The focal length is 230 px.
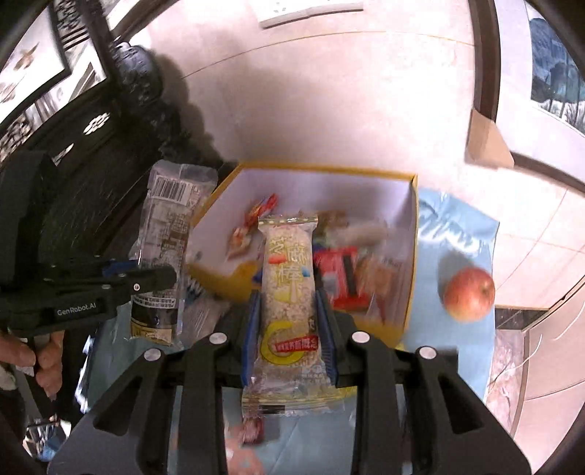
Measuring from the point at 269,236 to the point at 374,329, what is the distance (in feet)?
0.42

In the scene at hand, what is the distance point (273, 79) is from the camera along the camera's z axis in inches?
13.06

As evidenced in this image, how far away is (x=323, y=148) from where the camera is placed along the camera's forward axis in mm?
422

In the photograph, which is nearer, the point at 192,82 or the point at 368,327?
the point at 368,327

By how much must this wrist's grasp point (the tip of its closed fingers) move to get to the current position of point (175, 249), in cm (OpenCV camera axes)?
(-9.4, -2.8, 3.7)

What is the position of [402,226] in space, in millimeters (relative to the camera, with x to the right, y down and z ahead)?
(198, -23, 364)

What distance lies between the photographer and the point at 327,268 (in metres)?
0.29

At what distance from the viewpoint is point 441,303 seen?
0.27m

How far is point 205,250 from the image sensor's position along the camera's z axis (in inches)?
14.74

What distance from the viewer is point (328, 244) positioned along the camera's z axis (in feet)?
1.19

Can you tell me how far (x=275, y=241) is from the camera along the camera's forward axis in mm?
137

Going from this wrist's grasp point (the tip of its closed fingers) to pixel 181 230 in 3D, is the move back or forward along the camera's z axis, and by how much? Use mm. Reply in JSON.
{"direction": "forward", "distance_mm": 38}

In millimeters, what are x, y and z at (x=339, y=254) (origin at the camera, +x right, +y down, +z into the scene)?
(67, 20, 305)

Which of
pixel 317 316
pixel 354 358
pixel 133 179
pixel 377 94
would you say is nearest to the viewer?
pixel 354 358

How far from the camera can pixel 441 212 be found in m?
0.36

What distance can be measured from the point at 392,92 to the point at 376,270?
0.28 meters

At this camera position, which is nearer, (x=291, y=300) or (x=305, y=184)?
(x=291, y=300)

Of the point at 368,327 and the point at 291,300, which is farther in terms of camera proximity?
the point at 368,327

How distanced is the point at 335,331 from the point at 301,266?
0.05 metres

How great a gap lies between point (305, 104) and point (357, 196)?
0.633ft

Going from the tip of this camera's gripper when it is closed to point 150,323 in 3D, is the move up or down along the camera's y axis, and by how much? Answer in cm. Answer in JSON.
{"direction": "down", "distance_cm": 3.3}

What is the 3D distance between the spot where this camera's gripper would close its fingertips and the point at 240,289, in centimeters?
13.5

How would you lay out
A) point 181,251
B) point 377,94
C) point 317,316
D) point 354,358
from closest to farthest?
point 354,358 → point 317,316 → point 181,251 → point 377,94

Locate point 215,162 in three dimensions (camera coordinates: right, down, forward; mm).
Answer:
(-170, -175, 470)

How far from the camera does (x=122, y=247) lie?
1.342 feet

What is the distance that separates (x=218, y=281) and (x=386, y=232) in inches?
11.14

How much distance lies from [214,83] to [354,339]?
0.50m
